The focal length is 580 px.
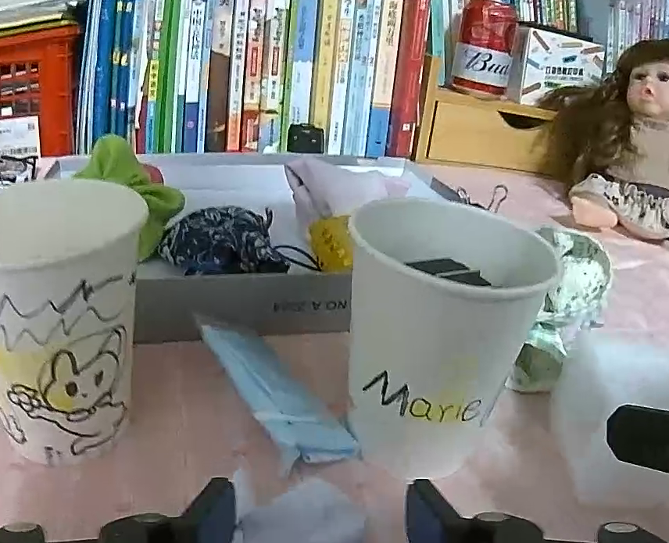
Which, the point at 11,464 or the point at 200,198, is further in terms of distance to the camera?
the point at 200,198

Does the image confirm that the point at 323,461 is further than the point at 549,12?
No

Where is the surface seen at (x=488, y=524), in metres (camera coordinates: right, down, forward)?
(0.027, 0.044, 0.093)

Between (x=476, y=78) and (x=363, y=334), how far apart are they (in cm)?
50.5

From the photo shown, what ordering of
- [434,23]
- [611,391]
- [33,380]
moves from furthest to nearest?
[434,23]
[611,391]
[33,380]

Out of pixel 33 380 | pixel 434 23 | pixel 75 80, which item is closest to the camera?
pixel 33 380

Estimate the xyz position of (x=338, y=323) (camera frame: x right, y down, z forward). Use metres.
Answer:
(0.002, 0.026, 0.294)

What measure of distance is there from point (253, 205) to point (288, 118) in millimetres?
228

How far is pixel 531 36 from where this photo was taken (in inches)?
24.38

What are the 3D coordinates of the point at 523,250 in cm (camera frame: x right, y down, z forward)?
(7.1, -0.9, 21.4)

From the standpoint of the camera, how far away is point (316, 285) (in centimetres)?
27.8

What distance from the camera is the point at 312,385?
0.842 ft

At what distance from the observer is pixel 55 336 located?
0.544 feet

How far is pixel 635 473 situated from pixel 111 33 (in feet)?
1.822

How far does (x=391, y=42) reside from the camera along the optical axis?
2.041 ft

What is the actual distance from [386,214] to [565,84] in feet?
1.803

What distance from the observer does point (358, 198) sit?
1.202ft

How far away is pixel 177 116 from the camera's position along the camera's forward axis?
0.587 meters

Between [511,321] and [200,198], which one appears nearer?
[511,321]

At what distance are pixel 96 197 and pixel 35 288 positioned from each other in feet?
0.191

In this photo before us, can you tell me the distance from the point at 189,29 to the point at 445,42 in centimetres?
29.4

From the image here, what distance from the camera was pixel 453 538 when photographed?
0.094 metres

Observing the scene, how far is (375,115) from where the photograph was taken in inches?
25.82
